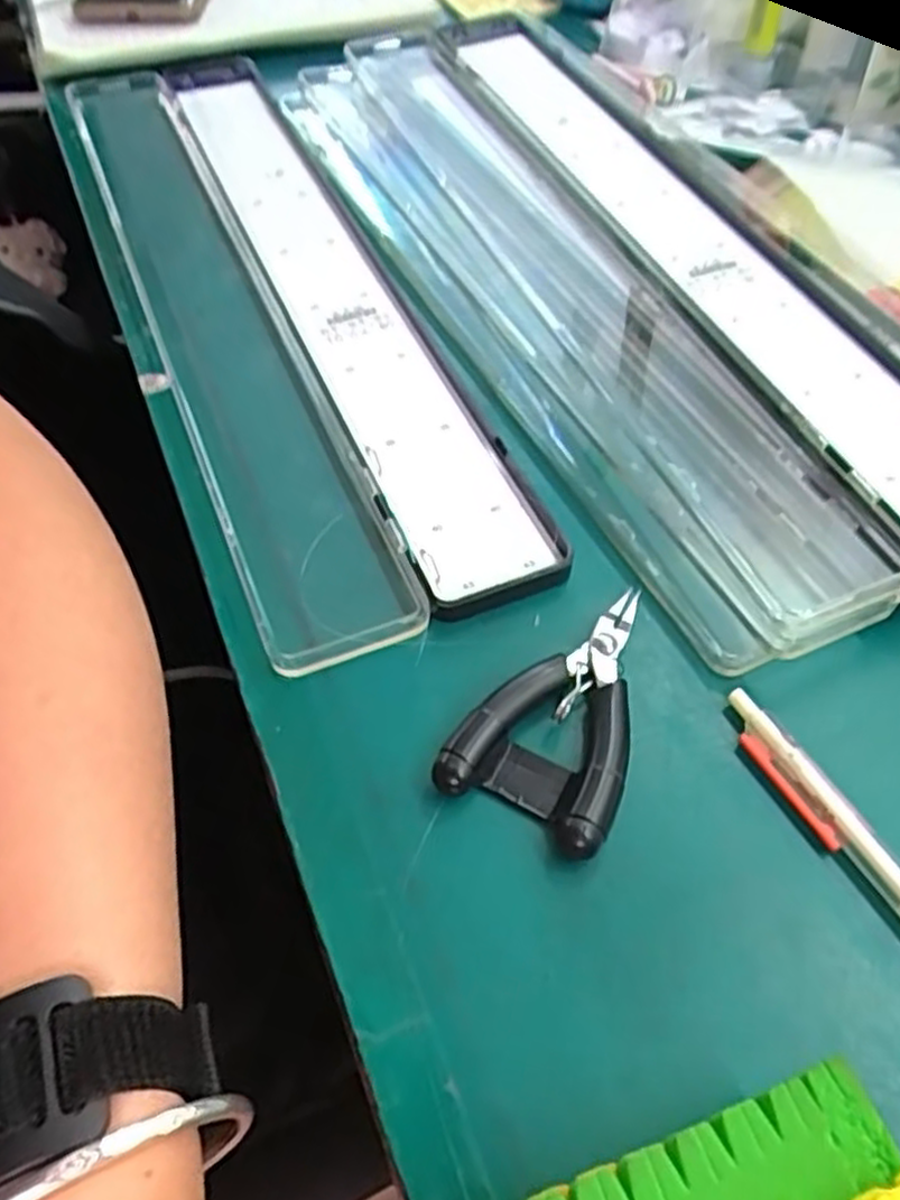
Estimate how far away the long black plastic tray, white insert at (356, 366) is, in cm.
38.6
